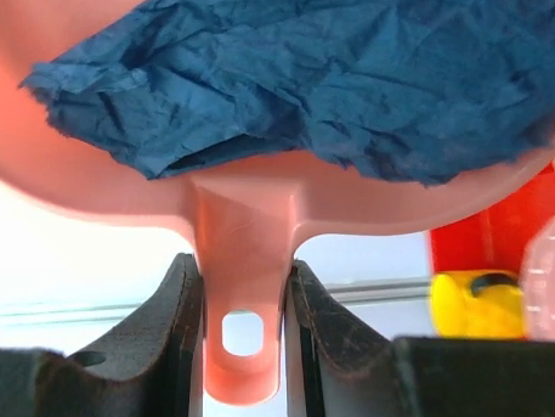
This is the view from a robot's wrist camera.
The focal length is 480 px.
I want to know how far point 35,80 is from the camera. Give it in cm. It's 10.8 cm away.
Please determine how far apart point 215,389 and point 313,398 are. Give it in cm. Best guess: 7.8 cm.
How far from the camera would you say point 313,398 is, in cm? Around 8.0 cm.
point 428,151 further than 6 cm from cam yes
